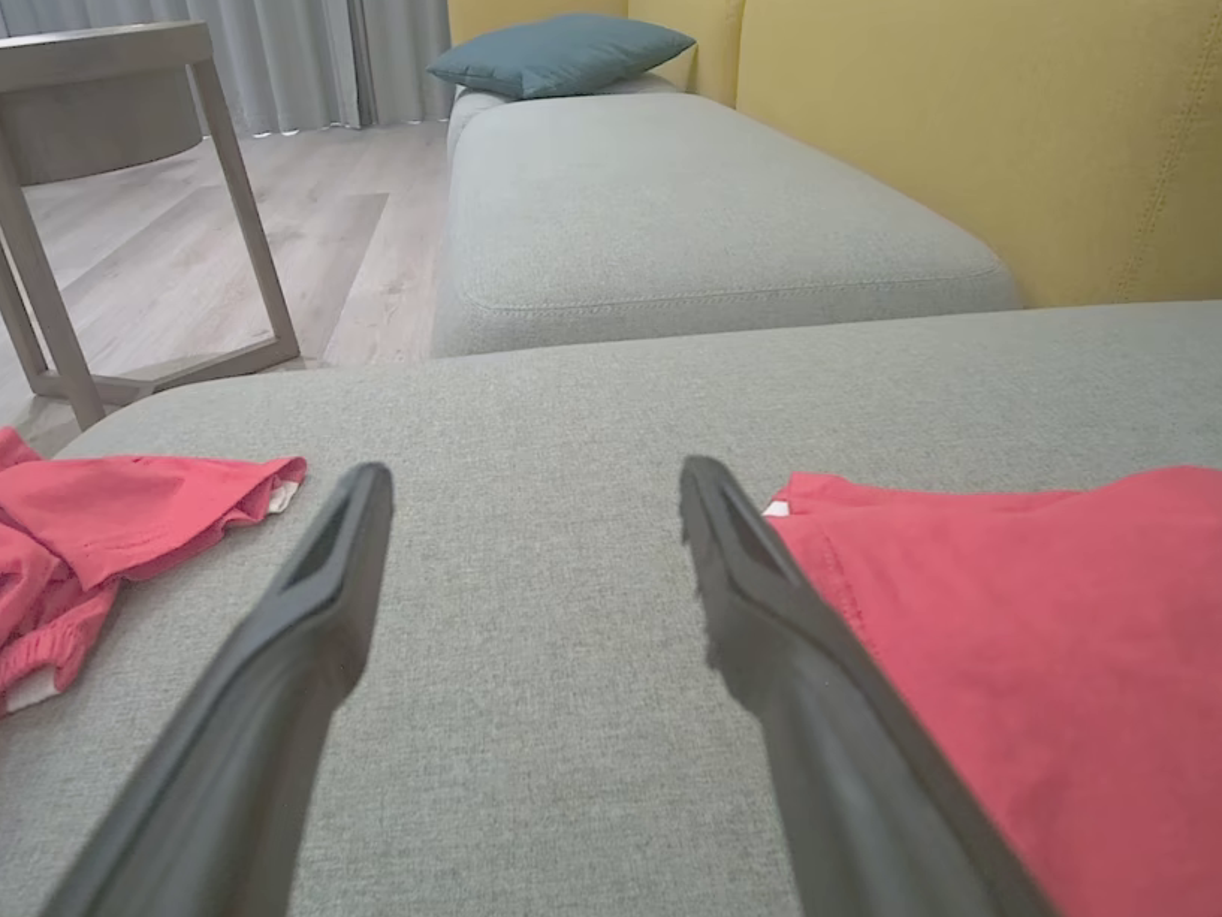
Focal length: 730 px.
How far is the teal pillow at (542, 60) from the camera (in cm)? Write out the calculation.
Real span: about 58.6 cm
Edge pixels: (444, 80), (682, 32)
Span in pixels = sqrt((682 - 444)^2 + (80 - 32)^2) = 243 px
Distance = focal length * real span / span in pixels = 730 * 58.6 / 243 = 176.0 cm
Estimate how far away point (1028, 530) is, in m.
0.243
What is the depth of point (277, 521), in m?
0.344
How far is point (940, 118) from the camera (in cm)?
86.1
